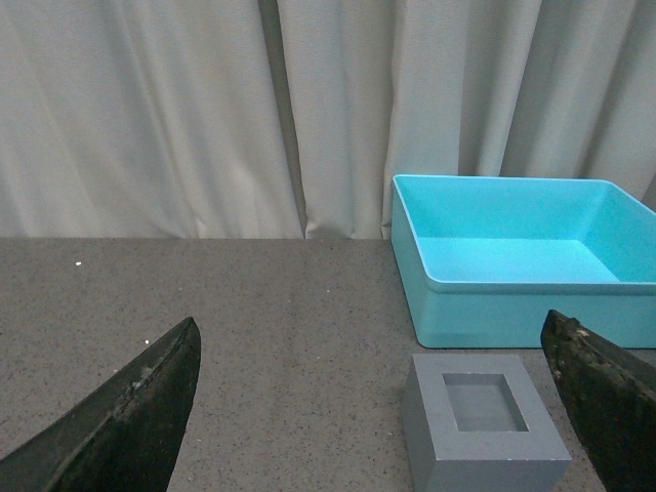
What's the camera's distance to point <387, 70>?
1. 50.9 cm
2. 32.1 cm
1. 50.9 cm
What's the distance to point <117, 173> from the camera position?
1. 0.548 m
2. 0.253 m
1. 0.548 m
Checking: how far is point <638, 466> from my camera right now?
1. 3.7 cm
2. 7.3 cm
2. 7.3 cm
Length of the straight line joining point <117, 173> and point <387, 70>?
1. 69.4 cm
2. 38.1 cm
2. 38.1 cm
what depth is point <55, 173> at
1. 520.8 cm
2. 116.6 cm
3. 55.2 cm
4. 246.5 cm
3. 55.2 cm
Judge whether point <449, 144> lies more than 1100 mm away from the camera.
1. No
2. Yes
1. No
